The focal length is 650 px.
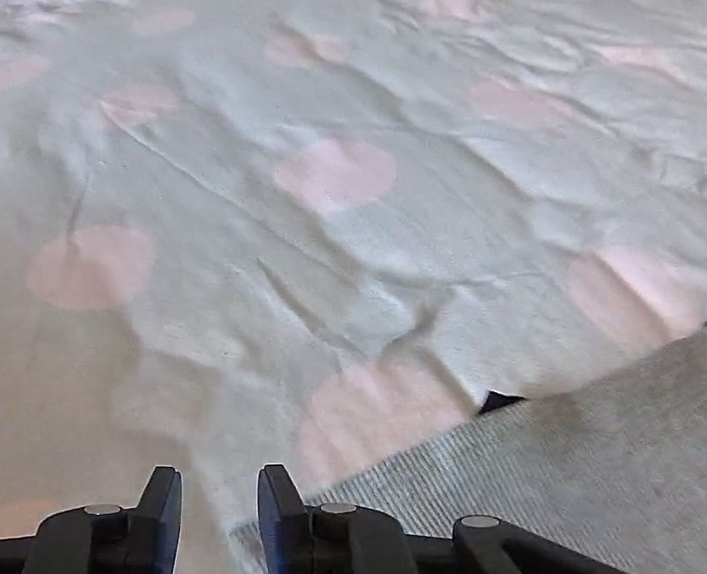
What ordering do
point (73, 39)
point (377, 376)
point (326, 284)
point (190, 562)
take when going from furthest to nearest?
1. point (73, 39)
2. point (326, 284)
3. point (377, 376)
4. point (190, 562)

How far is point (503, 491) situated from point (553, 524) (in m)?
0.023

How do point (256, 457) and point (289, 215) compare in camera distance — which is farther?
point (289, 215)

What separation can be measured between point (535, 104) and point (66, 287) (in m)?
0.324

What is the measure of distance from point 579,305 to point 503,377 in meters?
0.060

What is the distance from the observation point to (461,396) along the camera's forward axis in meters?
0.260

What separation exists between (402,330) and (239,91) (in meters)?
0.253

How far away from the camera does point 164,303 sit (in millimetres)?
300

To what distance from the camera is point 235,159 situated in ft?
1.275

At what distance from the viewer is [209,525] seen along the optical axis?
0.220m

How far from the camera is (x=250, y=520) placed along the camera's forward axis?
22.2 centimetres

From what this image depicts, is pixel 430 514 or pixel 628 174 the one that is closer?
pixel 430 514

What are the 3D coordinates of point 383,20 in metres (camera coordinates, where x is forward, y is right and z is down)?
(0.540, 0.034, -0.233)

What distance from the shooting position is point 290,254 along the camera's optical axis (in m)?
0.324

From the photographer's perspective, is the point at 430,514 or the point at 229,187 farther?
the point at 229,187

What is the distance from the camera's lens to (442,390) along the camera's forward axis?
0.862 ft

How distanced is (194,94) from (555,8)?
35.2cm

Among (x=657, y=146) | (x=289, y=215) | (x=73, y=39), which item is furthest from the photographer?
(x=73, y=39)

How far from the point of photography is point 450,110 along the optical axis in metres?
0.423

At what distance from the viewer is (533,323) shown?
288 millimetres

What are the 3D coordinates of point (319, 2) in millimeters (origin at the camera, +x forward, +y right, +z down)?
(587, -23, -275)

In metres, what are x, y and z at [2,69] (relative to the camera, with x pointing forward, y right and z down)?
(0.538, -0.329, -0.219)

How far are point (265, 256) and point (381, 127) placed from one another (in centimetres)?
13.8
